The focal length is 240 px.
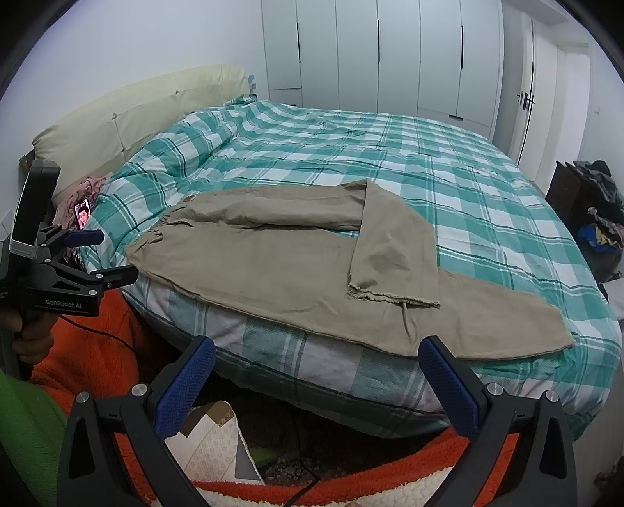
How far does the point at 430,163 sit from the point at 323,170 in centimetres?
39.9

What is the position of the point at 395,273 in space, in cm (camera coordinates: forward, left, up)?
(36.9, -12.8, -0.9)

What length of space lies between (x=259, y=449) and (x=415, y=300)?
24.83 inches

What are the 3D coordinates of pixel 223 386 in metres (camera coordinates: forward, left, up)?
(0.700, 0.309, -0.399)

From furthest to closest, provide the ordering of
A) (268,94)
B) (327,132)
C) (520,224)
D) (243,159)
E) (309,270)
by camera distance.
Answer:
(268,94) > (327,132) > (243,159) > (520,224) > (309,270)

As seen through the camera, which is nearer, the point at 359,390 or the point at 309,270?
the point at 359,390

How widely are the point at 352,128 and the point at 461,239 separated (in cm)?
95.5

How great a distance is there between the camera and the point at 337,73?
1778mm

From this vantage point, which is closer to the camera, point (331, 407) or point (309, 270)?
point (331, 407)

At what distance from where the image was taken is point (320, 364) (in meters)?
0.305

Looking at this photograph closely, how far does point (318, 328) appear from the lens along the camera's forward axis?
305 millimetres

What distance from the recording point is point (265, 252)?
0.449 meters

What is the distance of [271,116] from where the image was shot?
1.283 meters

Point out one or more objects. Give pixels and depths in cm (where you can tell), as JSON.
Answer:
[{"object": "lit phone", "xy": [82, 212]}, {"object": "cream headboard", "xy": [136, 113], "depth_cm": 76.3}]

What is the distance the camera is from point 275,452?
550 mm

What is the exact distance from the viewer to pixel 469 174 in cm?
69.3

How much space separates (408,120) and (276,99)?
5.303 ft

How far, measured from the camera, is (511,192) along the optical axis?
1.992 feet
